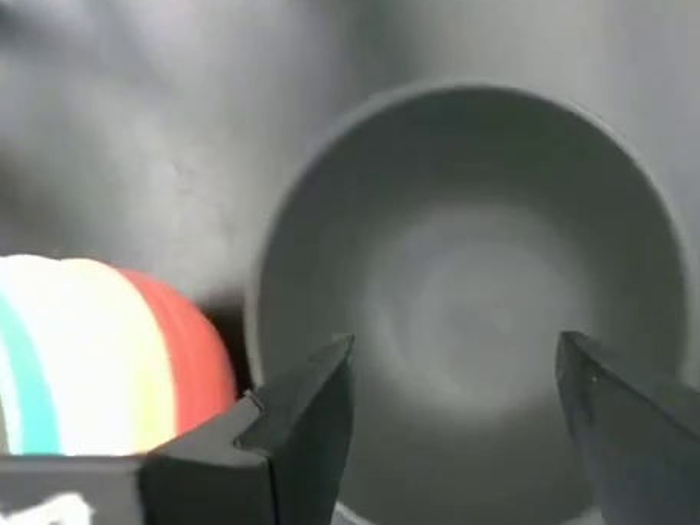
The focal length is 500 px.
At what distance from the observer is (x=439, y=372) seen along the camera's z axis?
0.22 meters

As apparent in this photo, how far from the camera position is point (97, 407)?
19.2 centimetres

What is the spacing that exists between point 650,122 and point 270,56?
0.673ft

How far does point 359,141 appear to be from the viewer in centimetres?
19.0

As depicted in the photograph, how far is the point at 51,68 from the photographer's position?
40.3cm

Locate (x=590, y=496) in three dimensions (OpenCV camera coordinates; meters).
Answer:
(0.076, 0.074, 0.149)

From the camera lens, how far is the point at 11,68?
0.43 m

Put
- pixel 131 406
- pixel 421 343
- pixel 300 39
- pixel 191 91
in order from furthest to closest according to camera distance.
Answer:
1. pixel 191 91
2. pixel 300 39
3. pixel 421 343
4. pixel 131 406

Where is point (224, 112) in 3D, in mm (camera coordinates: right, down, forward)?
(-73, -89, 308)

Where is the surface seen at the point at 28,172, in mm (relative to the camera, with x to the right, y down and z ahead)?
(-240, -68, 405)

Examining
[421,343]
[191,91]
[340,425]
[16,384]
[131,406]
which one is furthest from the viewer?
[191,91]

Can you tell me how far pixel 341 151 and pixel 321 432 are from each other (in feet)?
0.43

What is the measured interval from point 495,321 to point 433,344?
0.03 meters

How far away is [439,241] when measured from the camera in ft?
0.75

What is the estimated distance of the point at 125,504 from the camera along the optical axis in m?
0.04

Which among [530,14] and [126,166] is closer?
[530,14]

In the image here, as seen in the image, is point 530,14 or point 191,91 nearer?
point 530,14

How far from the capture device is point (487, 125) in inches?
6.97

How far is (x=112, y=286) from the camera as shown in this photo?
224 millimetres

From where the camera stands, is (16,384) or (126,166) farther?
(126,166)

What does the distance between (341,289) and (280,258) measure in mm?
31

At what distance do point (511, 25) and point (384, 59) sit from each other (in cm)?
6.5

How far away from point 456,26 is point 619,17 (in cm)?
7.3
